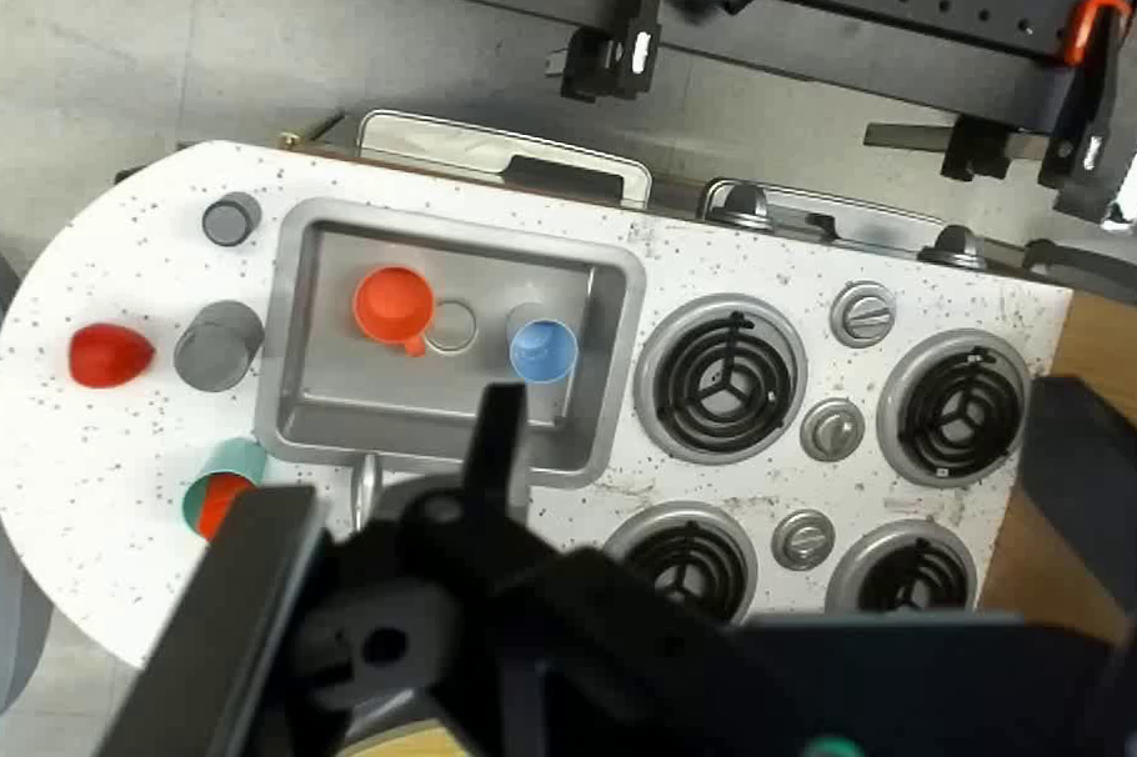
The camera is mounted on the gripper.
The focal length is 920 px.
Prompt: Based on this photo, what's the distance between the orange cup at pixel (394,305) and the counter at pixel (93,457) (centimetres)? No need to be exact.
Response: 22 cm

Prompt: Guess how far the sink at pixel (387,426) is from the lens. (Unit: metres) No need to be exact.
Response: 0.68 m

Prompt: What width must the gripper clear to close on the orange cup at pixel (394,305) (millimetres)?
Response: 56 mm

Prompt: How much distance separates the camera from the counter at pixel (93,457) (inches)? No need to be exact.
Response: 24 in

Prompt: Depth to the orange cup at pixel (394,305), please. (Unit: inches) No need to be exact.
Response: 25 in

